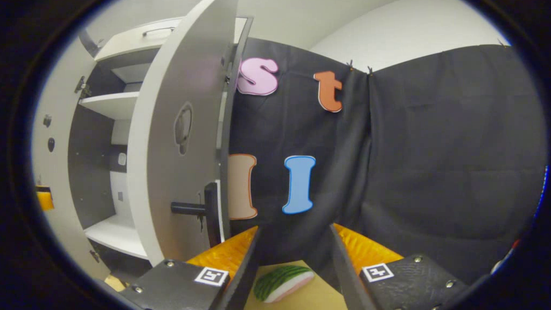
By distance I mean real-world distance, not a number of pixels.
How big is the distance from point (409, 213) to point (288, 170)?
664mm

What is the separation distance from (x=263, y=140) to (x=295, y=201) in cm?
34.3

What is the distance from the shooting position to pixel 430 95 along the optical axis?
22.79 inches

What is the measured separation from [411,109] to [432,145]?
0.258 metres

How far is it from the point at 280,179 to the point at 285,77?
54.6cm

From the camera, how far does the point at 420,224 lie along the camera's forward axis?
55.0 cm

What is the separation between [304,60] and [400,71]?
61.3 cm

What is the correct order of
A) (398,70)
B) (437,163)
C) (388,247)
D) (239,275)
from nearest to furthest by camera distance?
(239,275)
(437,163)
(388,247)
(398,70)

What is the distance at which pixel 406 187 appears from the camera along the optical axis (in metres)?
0.673

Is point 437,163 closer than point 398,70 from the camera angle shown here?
Yes

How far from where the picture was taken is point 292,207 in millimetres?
750

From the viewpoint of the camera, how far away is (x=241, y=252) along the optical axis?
10.6cm

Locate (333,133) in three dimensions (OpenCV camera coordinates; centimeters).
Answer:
(29.1, -12.2, 83.6)

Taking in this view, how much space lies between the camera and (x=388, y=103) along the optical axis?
83.3cm

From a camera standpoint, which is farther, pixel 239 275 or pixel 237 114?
pixel 237 114

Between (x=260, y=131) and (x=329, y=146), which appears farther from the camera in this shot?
(x=329, y=146)

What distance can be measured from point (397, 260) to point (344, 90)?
101.0cm

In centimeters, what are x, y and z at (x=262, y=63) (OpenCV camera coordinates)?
(-7.1, -48.9, 71.7)

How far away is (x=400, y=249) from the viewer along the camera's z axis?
59.0 centimetres

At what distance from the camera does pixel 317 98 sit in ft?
2.669

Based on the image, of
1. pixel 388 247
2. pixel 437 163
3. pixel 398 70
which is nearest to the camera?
pixel 437 163

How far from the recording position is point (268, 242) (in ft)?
2.356

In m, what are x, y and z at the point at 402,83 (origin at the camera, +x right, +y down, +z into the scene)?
(0.736, -0.485, 0.740)
